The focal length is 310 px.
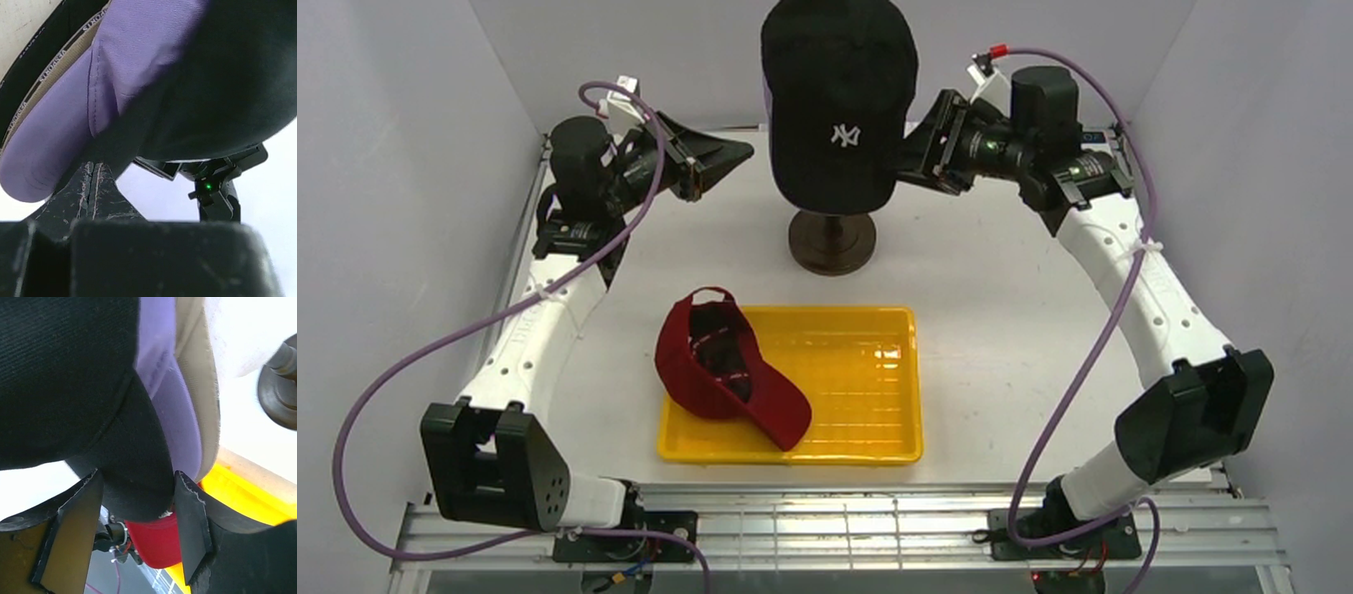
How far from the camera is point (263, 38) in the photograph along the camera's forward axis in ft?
0.507

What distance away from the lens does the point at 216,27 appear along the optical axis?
0.507 ft

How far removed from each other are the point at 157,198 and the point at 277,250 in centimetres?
34.0

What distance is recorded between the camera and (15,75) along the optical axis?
0.161 m

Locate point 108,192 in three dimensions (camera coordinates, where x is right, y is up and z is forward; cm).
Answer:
(-1.3, -1.4, 10.3)

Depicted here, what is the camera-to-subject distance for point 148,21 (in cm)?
15.2

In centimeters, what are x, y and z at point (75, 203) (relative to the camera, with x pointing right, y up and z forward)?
(-2.2, -1.6, 9.2)

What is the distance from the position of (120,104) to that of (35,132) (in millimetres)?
53

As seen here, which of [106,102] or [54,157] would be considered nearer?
[106,102]

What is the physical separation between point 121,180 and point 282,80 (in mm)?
744

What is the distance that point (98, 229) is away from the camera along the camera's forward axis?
0.034 metres

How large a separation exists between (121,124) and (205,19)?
0.068m

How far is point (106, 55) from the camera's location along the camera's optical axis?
0.158 m

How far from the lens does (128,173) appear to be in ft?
2.870

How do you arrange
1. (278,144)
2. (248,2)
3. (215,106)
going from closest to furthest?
(248,2) < (215,106) < (278,144)

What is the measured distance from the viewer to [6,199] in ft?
2.217

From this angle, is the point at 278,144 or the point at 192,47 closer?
the point at 192,47

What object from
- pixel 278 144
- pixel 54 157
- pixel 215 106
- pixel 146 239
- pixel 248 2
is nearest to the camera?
pixel 146 239

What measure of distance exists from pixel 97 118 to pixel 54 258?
5.37 inches

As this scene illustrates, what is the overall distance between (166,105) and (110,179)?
0.223ft

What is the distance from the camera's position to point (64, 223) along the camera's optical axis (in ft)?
0.248

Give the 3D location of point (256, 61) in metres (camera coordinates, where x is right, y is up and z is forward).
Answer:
(0.053, 0.043, 0.159)

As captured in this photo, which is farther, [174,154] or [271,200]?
[271,200]
